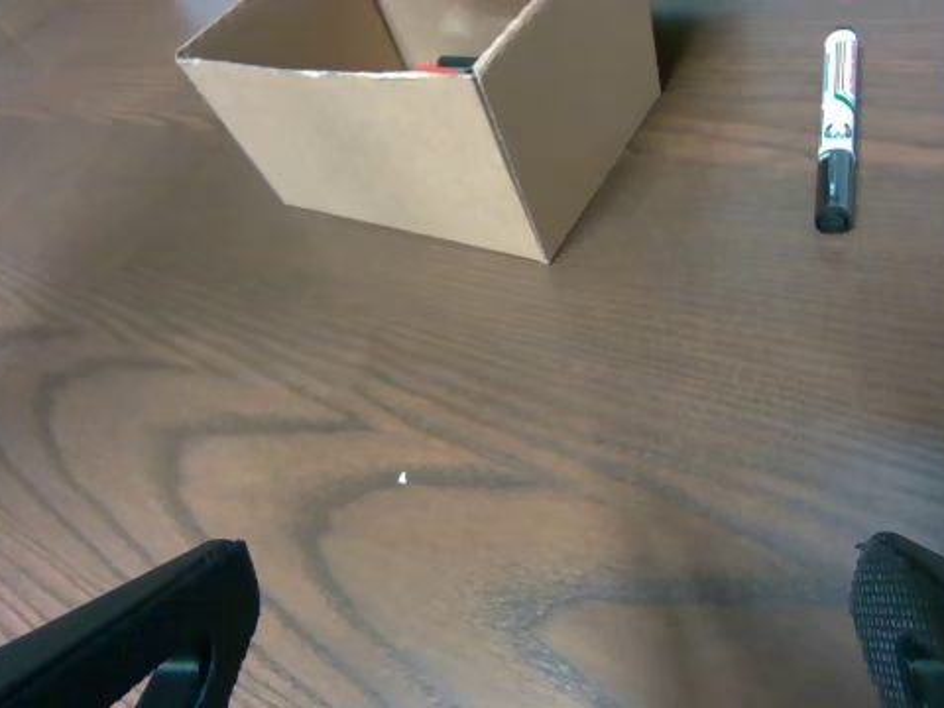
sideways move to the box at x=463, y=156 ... left: 1.4 inches
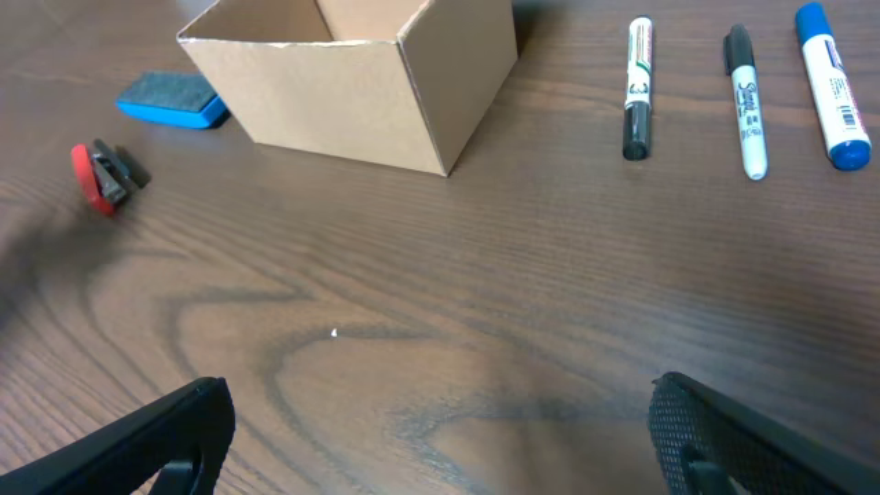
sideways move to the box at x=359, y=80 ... left: 1.7 inches
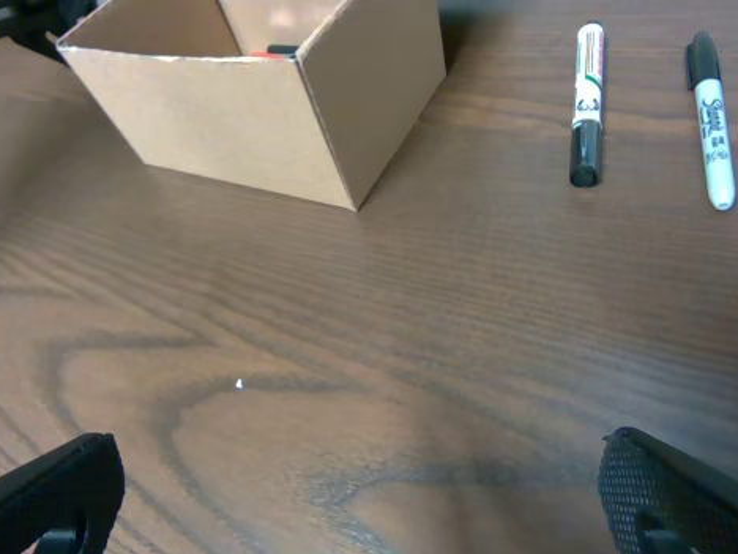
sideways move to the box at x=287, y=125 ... left: 1.4 inches
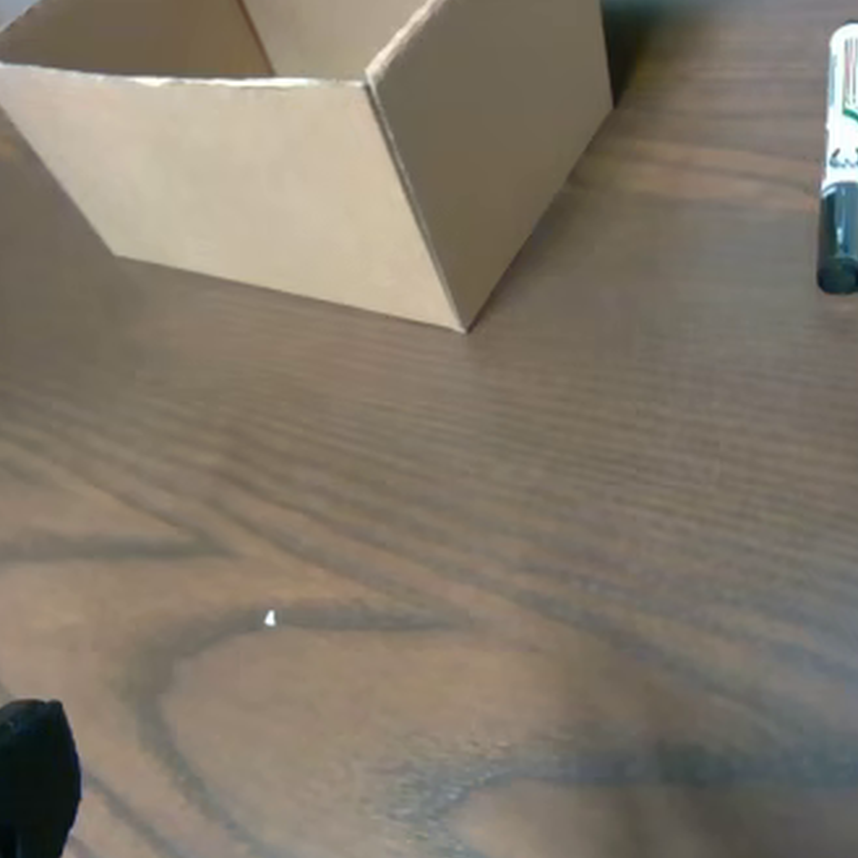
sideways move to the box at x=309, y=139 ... left: 1.8 inches
